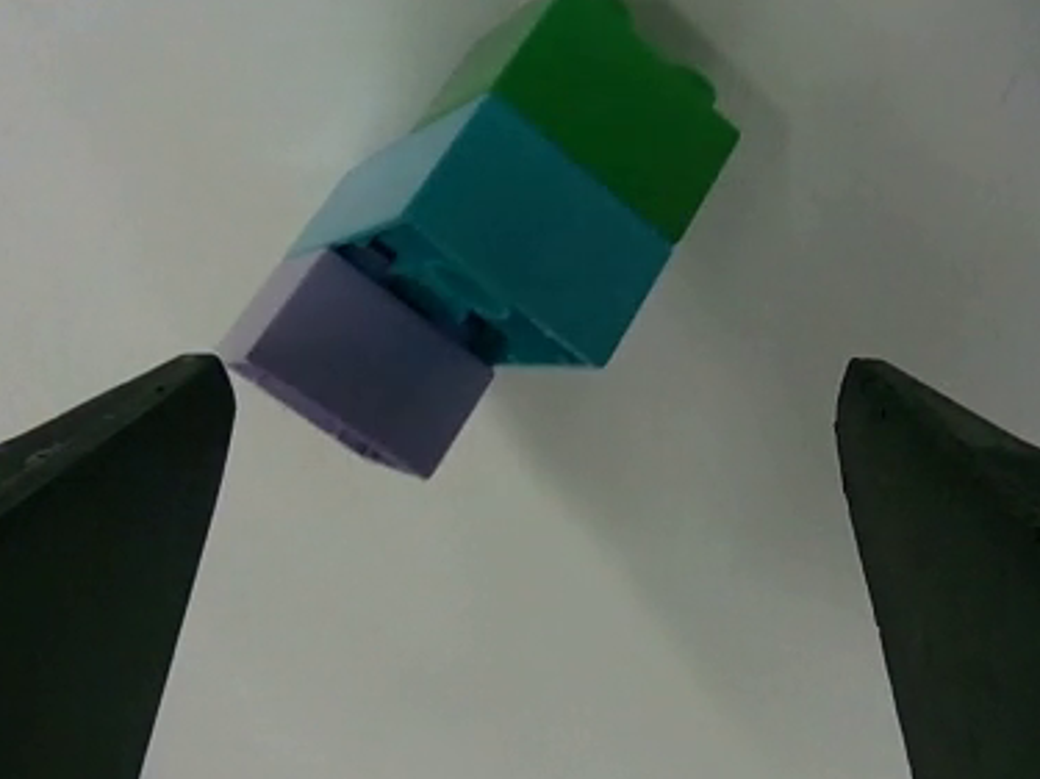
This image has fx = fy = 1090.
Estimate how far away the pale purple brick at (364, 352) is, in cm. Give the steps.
Physical size ≈ 2.0 cm
Edges: (314, 426), (399, 302)
Size in the image = √((399 - 314)² + (426 - 302)²) = 150 px
Distance from the camera = focal length · physical size / size in the image = 1090 · 2.0 / 150 = 14.5 cm
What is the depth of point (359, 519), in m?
0.26
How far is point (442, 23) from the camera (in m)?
0.16
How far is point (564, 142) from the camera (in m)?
0.13
